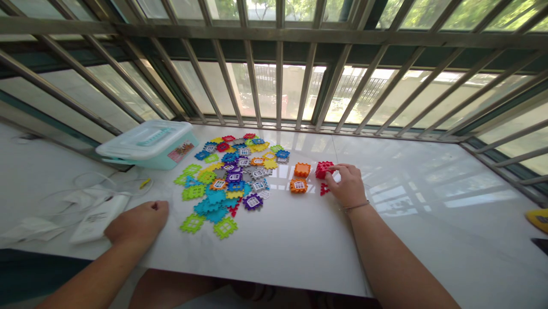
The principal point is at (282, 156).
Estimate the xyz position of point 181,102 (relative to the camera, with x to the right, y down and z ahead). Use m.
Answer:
(-0.507, -0.362, 0.664)

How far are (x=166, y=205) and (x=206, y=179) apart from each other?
135mm

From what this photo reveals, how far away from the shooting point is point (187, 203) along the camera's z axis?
15.74 inches

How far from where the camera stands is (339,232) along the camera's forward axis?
0.35m

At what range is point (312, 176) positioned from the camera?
0.49m

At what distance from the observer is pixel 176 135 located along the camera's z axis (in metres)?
0.46

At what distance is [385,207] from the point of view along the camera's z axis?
1.34m

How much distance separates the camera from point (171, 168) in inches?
19.47

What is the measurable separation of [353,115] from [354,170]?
199.05 inches

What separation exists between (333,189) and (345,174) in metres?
0.07

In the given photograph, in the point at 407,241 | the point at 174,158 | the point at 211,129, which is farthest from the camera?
the point at 407,241

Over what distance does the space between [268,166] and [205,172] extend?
222 mm

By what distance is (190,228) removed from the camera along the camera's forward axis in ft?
1.16

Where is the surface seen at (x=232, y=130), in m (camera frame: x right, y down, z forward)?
(-0.268, -0.187, 0.712)

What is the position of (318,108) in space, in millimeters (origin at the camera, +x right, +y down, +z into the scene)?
(168, -296, 617)

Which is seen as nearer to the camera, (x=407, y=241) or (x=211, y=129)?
(x=211, y=129)

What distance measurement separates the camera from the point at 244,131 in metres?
0.71

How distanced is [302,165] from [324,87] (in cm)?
43.2

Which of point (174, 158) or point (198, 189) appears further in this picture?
point (174, 158)

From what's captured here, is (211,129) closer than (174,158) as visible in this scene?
No

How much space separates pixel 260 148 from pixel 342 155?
53.3 cm

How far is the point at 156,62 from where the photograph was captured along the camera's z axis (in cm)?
51.6

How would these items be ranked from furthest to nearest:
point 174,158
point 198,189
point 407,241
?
point 407,241, point 174,158, point 198,189
